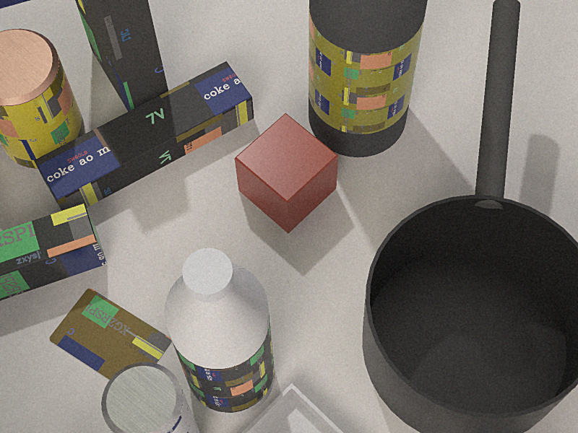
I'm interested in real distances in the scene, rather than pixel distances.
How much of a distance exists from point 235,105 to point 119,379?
29.6 cm

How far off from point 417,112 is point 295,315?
8.79 inches

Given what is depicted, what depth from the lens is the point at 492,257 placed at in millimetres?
807

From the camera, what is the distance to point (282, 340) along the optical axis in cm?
78.2

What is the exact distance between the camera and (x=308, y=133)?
0.797 metres

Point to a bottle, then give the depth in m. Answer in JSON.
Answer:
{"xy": [222, 333], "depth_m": 0.608}

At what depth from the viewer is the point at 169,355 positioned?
77.8 centimetres

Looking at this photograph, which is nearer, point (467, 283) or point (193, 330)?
point (193, 330)

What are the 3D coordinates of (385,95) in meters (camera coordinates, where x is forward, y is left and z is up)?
(0.771, -0.077, 0.096)

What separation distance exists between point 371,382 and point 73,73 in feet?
1.300

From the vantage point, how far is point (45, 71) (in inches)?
30.19

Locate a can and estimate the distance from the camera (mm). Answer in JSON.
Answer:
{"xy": [34, 98], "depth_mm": 761}

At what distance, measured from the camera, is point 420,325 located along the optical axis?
30.76 inches

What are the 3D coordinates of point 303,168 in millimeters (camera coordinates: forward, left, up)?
(782, -12, 39)

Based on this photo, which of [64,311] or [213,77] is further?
[213,77]

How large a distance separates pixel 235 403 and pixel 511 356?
0.224 metres

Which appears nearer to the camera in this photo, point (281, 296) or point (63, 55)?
point (281, 296)

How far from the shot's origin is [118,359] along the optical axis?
776mm

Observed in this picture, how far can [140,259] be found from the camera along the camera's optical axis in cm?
81.5
